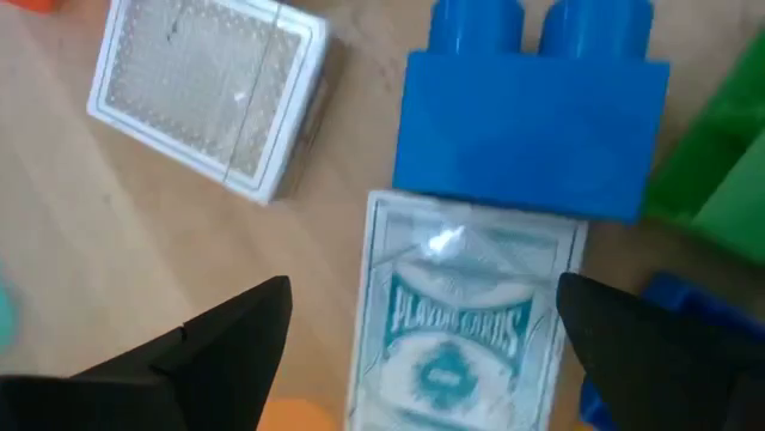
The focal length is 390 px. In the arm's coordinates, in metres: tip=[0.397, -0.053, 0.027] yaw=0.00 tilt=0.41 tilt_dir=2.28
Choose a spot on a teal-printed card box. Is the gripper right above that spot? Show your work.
Teal-printed card box: pixel (460, 323)
Where the gripper would land: (429, 278)
Error right in the image ≈ 0.010 m
Error up in the image ≈ -0.014 m
Image right, in the arm's axes = (cos(yaw), sin(yaw)) = (cos(0.00), sin(0.00)) = (1.000, 0.000)
Image up, in the arm's axes = (-sin(yaw), cos(yaw)) = (0.000, 1.000)
Move = error right × image right + error up × image up = 0.010 × (1.000, 0.000) + (-0.014) × (0.000, 1.000) = (0.010, -0.014) m
New position = tip + move = (0.397, -0.053) + (0.010, -0.014) = (0.407, -0.067) m
Length of the move = √(0.010² + (-0.014)²) = 0.017 m
Lined up (within 0.02 m)? 0.017 < 0.02, so yes
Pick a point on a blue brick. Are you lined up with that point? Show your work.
Blue brick: pixel (533, 120)
Where the gripper would land: (429, 278)
Error right in the image ≈ 0.030 m
Error up in the image ≈ 0.046 m
Image right, in the arm's axes = (cos(yaw), sin(yaw)) = (cos(0.00), sin(0.00)) = (1.000, 0.000)
Image up, in the arm's axes = (-sin(yaw), cos(yaw)) = (0.000, 1.000)
Move = error right × image right + error up × image up = 0.030 × (1.000, 0.000) + 0.046 × (0.000, 1.000) = (0.030, 0.046) m
New position = tip + move = (0.397, -0.053) + (0.030, 0.046) = (0.427, -0.007) m
Length of the move = √(0.030² + 0.046²) = 0.055 m
Lined up (within 0.02 m)? 0.055 ≥ 0.02, so no
